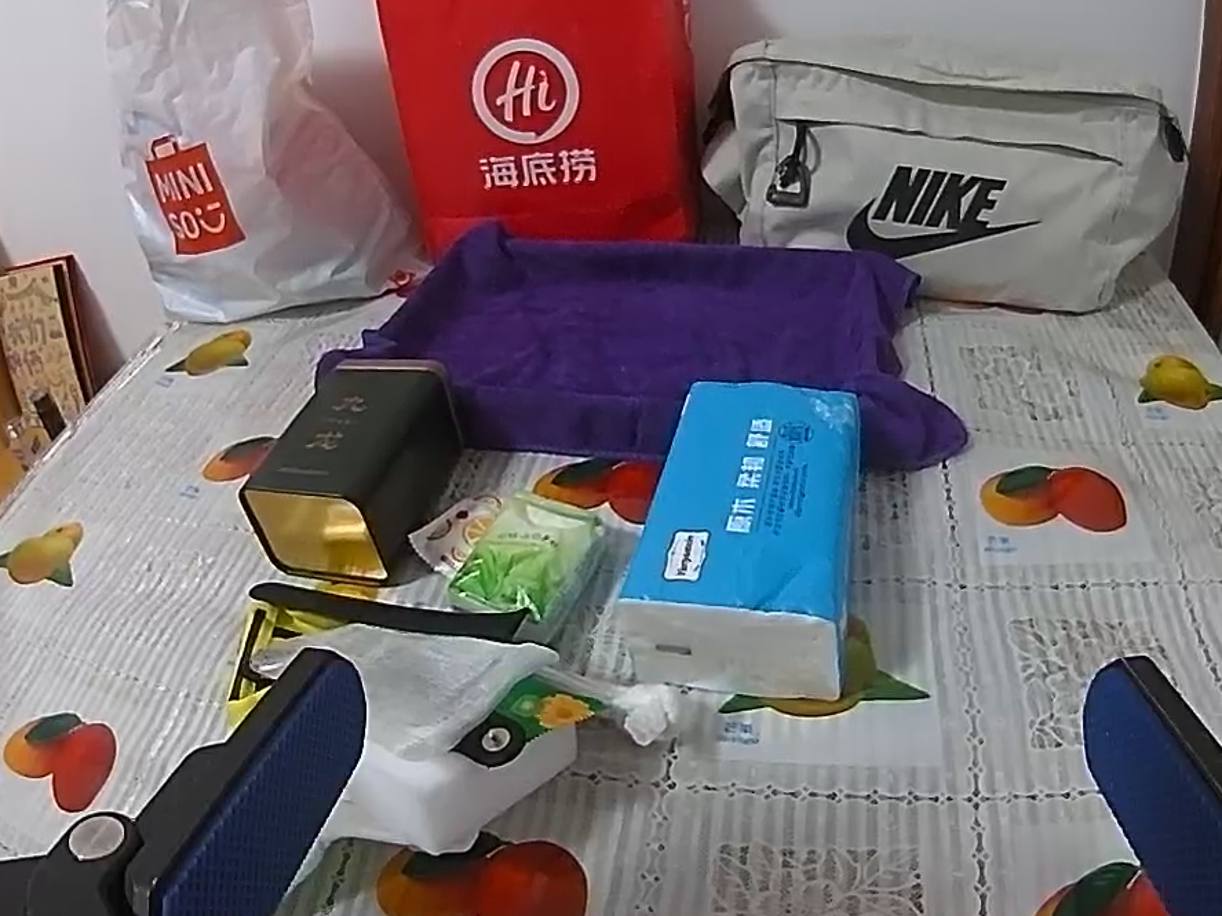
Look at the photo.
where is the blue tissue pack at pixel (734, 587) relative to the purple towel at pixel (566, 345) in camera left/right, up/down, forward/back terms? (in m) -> 0.115 right, 0.117 down, 0.258 back
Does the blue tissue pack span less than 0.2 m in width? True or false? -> True.
